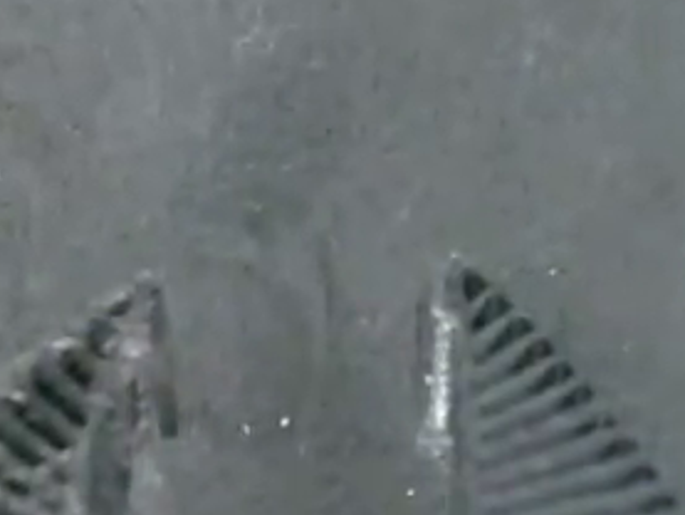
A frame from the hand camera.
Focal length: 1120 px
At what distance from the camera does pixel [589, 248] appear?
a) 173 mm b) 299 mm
a) 173 mm

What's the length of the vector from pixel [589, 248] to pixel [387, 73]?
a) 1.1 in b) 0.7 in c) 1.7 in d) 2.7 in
c) 1.7 in

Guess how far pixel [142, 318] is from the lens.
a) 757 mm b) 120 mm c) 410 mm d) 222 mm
b) 120 mm

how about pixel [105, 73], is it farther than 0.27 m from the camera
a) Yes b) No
b) No

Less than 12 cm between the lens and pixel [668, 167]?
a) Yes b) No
b) No

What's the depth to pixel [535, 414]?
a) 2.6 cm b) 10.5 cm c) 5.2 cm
b) 10.5 cm

